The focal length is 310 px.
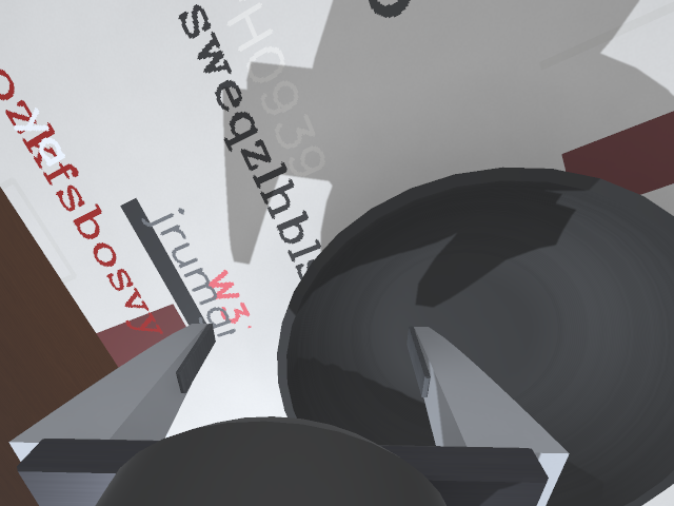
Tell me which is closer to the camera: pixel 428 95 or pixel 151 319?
pixel 428 95

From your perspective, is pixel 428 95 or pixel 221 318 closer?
pixel 428 95

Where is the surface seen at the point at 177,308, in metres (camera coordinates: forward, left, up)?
(0.131, 0.068, -0.023)

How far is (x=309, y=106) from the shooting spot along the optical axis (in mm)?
102

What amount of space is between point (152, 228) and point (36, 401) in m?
1.951

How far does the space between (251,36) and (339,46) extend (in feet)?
0.094

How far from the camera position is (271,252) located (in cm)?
11.8

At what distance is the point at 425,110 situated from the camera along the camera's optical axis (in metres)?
0.098

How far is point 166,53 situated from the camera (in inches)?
4.05

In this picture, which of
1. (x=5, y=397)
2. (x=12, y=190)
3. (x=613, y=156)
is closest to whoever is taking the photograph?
(x=613, y=156)

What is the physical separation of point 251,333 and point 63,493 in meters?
0.076

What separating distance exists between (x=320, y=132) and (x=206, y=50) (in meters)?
0.045

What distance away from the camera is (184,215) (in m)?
0.118

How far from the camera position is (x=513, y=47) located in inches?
3.56

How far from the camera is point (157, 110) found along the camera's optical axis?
0.109 meters

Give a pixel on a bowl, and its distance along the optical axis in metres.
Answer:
[514,307], 0.108 metres

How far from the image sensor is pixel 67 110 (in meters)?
0.113

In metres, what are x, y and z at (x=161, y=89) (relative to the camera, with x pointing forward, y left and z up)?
(0.106, 0.060, 0.056)
